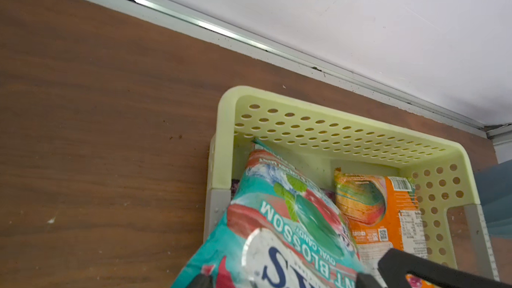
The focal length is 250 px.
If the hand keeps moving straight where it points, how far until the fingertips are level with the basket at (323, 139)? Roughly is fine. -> About 16 cm.
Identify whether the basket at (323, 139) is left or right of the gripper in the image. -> right
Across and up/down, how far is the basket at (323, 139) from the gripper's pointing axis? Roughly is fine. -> Right by 4 cm / down by 3 cm.
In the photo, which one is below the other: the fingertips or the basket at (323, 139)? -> The fingertips.
